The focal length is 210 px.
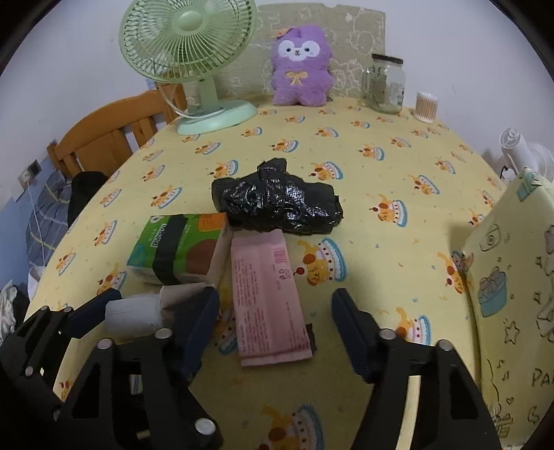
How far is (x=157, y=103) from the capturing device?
1.543ft

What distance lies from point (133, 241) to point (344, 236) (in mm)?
193

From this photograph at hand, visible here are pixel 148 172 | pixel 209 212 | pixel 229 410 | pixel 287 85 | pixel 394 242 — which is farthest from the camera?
pixel 287 85

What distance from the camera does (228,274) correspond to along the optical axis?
144 mm

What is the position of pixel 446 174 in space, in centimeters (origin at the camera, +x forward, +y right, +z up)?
(20.7, 22.7, 8.4)

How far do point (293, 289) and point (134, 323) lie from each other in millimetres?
102

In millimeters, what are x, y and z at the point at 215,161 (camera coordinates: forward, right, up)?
(254, -76, 97)

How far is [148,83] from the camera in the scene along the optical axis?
1.429 feet

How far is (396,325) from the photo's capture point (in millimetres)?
107

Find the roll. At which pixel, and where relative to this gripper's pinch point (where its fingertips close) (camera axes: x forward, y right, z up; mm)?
(133,315), offset (-25, -89, -12)

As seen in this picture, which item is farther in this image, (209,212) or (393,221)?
(209,212)

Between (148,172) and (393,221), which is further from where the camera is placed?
(148,172)

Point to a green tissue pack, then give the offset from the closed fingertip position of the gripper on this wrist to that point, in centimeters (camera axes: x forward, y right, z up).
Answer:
(176, 245), offset (0.4, -6.8, 3.1)

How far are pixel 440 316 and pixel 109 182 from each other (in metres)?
0.450

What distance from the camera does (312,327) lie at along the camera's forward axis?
0.378 ft

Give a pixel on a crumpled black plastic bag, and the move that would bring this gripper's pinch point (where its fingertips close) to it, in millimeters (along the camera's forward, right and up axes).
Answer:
(277, 204), offset (15, 0, 59)

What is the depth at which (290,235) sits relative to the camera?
0.530ft

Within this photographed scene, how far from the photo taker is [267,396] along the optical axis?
9.1 cm

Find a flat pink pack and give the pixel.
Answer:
(267, 294)

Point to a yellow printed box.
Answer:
[509,277]

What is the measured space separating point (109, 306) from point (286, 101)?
46.5cm

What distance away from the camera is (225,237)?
14.7 cm
